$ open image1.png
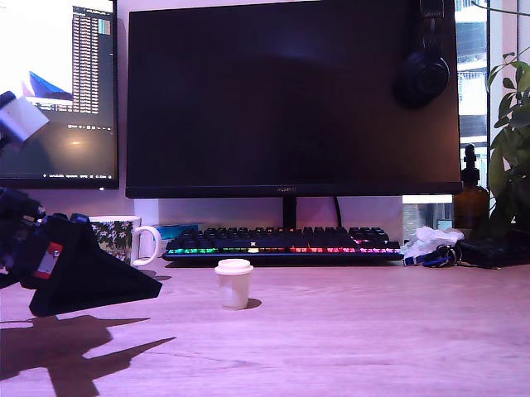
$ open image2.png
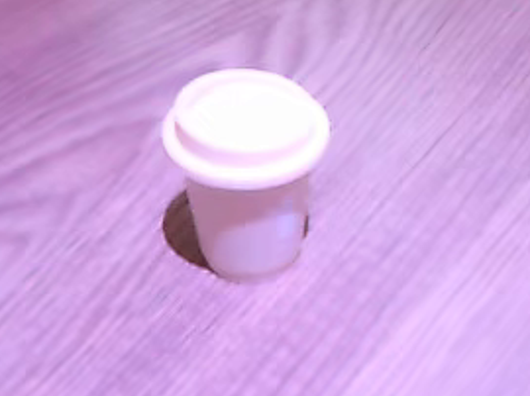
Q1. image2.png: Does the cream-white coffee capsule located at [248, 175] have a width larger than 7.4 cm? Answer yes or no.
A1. no

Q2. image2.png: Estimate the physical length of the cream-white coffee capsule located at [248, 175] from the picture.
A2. 4.8 cm

